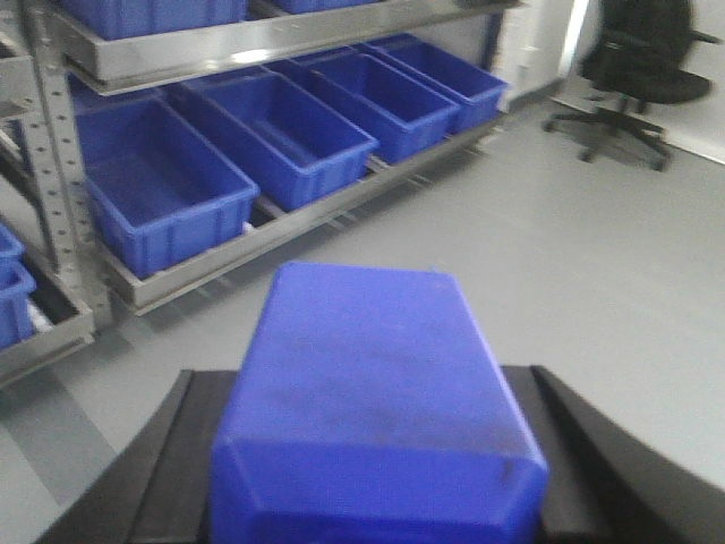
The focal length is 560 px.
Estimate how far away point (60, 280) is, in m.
1.22
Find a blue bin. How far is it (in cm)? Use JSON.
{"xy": [374, 427], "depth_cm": 7.7}
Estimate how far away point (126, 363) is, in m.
1.36
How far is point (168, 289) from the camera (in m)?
1.35
